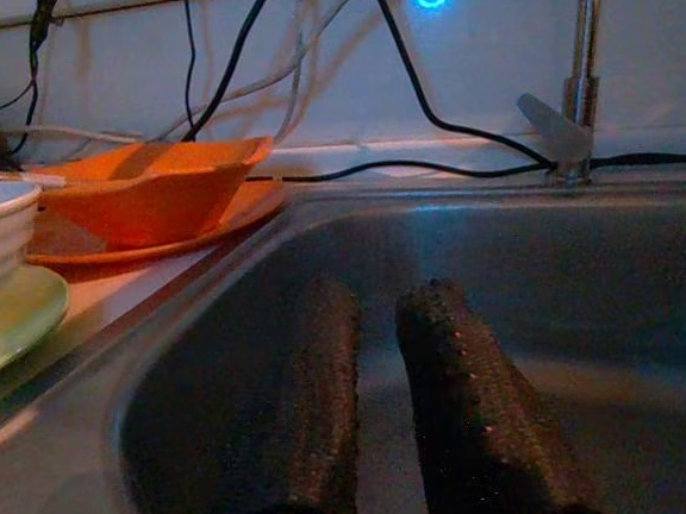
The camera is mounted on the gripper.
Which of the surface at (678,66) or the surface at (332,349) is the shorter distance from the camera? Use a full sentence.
Comparing the surface at (678,66) with the surface at (332,349), the nearer to the camera is the surface at (332,349).
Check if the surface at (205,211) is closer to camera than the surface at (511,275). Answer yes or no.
yes
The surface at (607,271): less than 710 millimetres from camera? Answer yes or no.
yes
